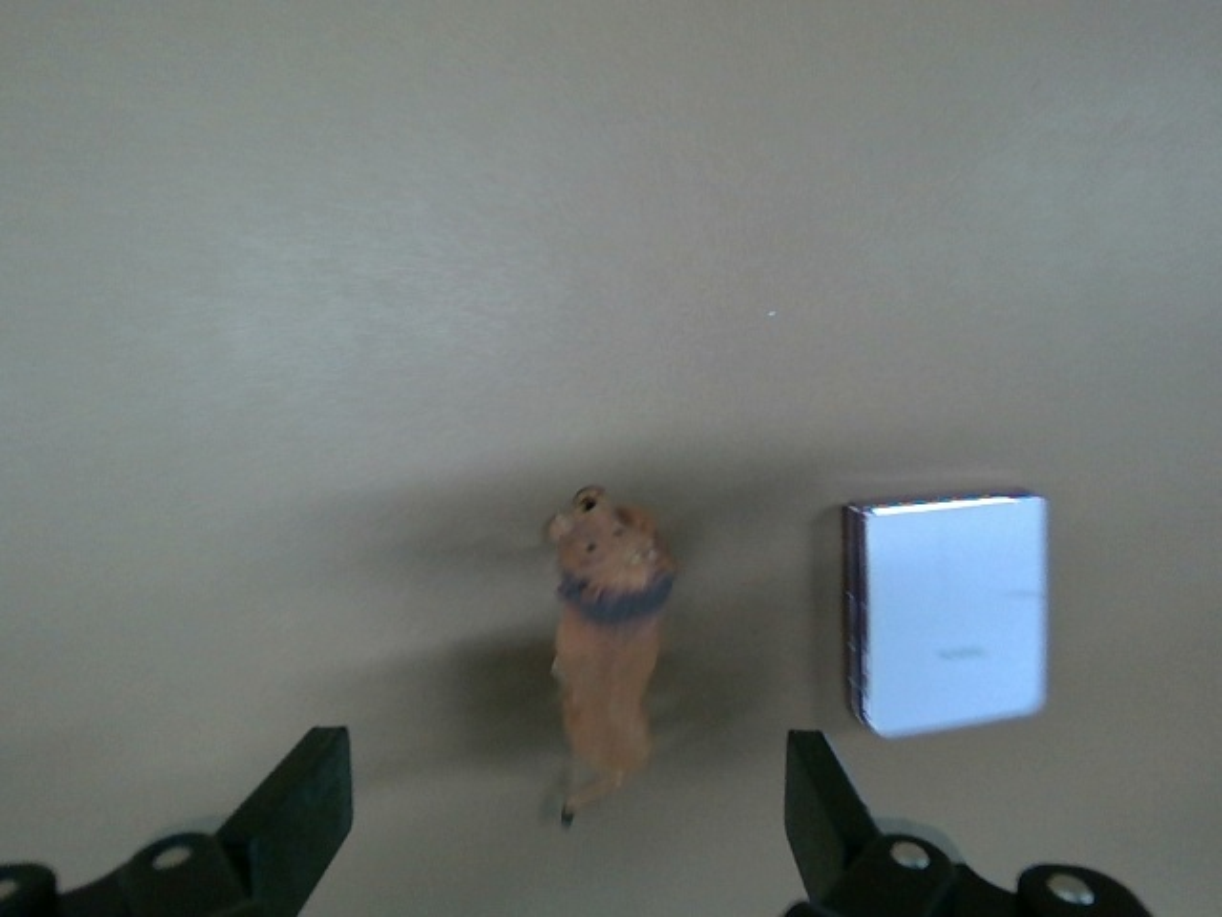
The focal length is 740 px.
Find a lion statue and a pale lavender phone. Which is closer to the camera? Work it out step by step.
Lion statue: pixel (611, 648), depth ≈ 21.1 cm
Pale lavender phone: pixel (949, 612), depth ≈ 26.4 cm
Compare the depths: 21.1 < 26.4
Answer: lion statue
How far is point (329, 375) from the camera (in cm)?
24.1
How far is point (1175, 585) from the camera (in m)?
0.300
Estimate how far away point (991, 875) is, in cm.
30.1
